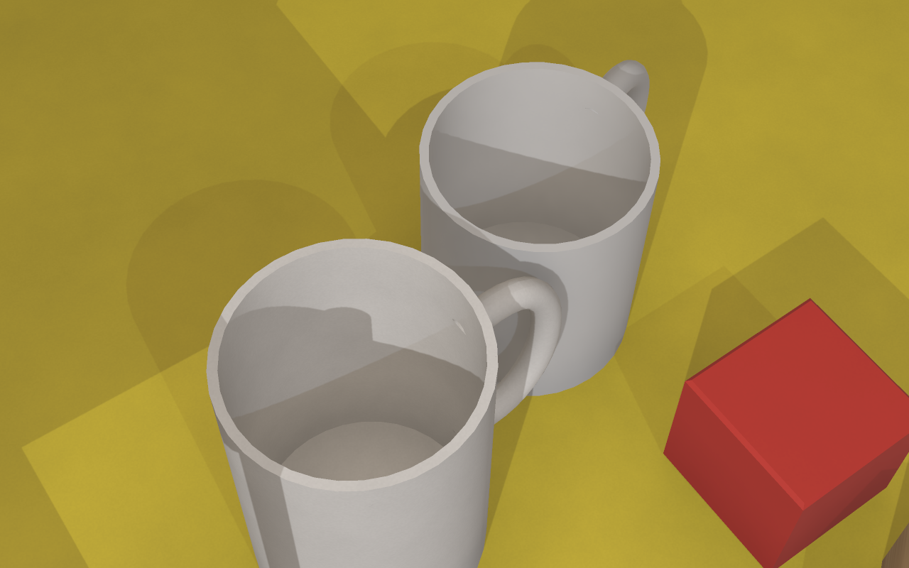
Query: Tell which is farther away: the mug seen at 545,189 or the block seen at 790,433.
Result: the mug
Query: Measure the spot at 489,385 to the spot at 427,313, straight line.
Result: about 50 mm
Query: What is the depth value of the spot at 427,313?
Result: about 422 mm
